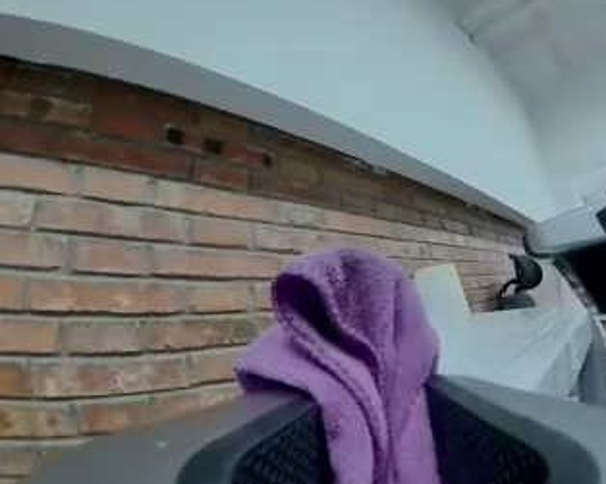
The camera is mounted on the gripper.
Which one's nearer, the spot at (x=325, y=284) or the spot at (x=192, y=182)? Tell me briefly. Looks like the spot at (x=325, y=284).
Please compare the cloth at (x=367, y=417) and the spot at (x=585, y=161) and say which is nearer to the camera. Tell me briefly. Should be the cloth at (x=367, y=417).
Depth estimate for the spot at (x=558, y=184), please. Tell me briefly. 86.7 inches, roughly.
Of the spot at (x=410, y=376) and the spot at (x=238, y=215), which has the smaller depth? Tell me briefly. the spot at (x=410, y=376)
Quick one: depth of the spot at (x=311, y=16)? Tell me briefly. Close to 24.1 inches.
